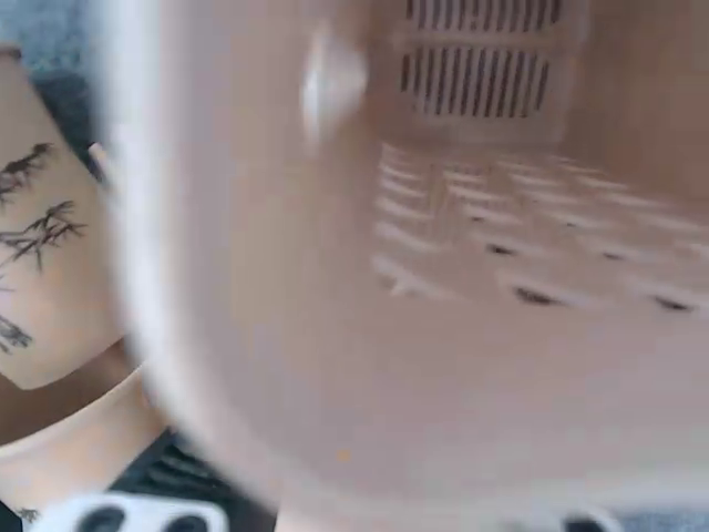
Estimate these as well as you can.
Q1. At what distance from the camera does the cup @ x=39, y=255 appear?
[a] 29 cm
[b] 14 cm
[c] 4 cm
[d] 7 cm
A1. b

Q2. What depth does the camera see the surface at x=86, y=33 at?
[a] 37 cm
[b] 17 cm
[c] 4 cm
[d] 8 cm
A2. b

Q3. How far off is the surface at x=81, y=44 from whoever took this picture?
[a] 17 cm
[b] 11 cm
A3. a

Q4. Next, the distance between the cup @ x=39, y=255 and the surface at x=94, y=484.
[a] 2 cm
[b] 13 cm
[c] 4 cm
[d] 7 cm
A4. d

